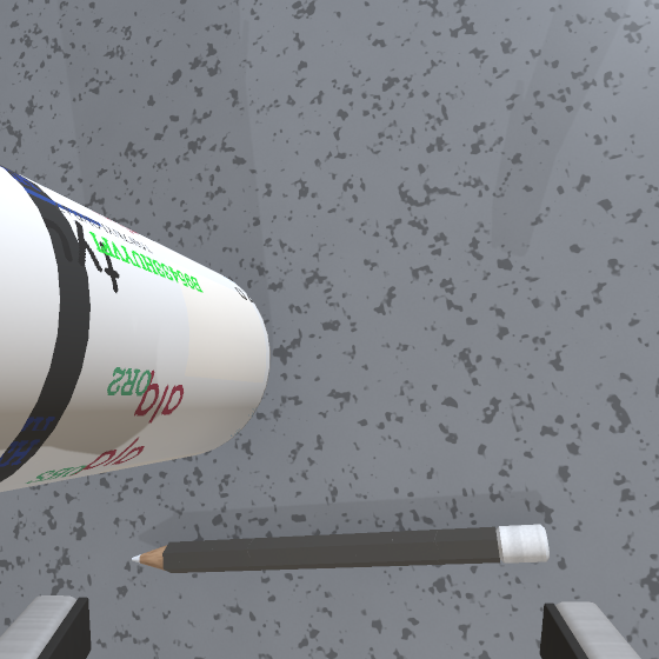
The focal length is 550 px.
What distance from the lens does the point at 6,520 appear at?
20.9 cm

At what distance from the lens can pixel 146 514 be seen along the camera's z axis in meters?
0.195

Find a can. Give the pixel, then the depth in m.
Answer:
[113, 345], 0.106 m

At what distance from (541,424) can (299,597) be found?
94mm

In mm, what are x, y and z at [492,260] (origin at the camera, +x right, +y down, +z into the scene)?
(52, -22, 175)

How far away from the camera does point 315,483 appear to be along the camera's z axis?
0.593 ft

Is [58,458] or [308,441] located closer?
[58,458]

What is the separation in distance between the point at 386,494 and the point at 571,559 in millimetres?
56

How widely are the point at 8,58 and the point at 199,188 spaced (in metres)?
0.115

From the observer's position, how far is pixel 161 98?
216 mm

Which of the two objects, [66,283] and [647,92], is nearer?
[66,283]

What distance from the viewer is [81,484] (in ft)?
0.666

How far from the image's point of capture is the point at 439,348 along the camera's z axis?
17.6 centimetres

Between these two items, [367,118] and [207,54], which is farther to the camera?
[207,54]

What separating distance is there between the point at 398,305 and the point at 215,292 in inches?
2.35

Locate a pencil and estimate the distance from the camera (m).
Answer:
(354, 550), 0.166 m

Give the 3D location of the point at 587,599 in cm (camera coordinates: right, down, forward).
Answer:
(7.3, 7.6, 15.7)

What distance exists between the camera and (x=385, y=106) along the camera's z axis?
191 mm

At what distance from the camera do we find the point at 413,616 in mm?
168
